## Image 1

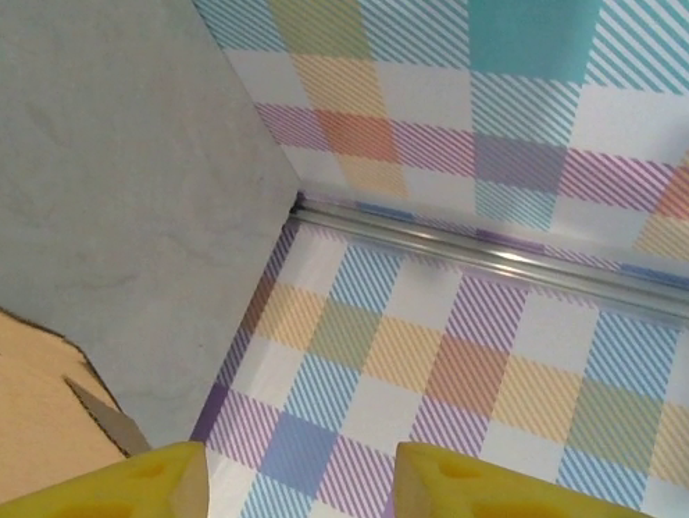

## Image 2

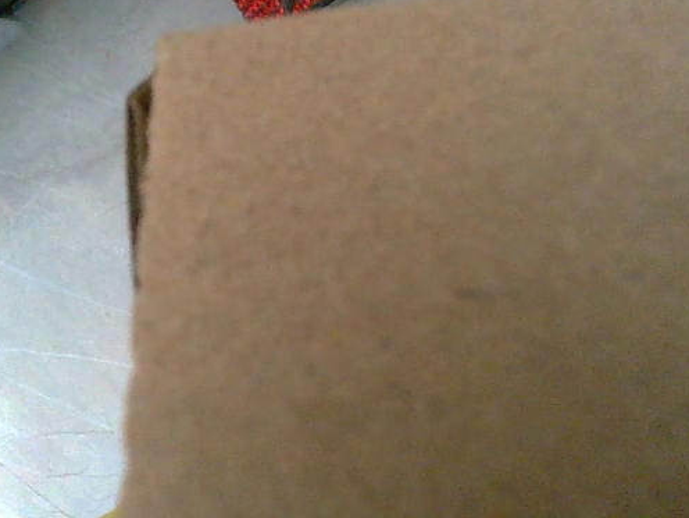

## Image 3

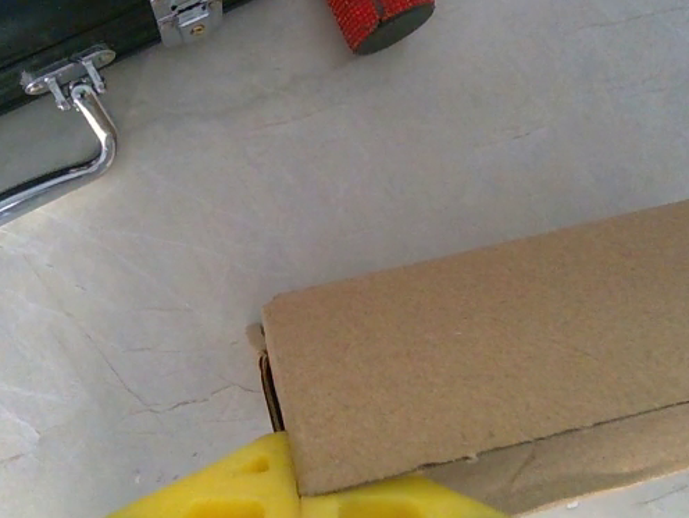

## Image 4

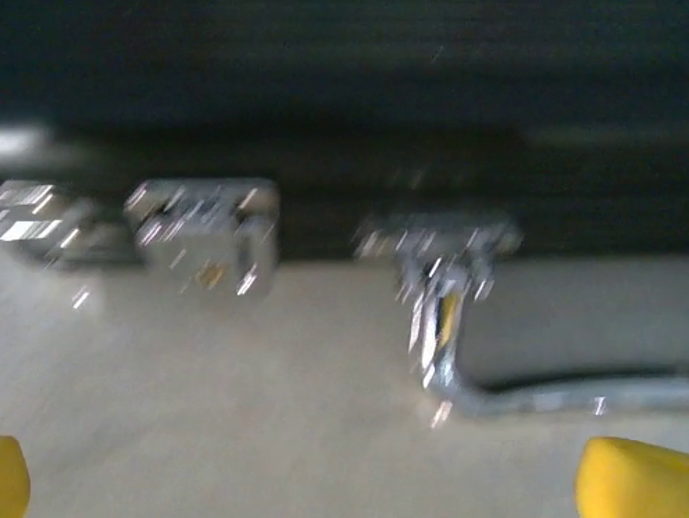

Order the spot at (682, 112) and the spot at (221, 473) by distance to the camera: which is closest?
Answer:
The spot at (682, 112).
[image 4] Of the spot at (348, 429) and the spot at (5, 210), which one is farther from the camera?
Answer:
The spot at (348, 429).
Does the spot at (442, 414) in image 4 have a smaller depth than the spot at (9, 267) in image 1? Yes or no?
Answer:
Yes.
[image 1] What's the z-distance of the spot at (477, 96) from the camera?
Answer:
50.1 cm.
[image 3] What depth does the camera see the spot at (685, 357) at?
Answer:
9.5 cm.
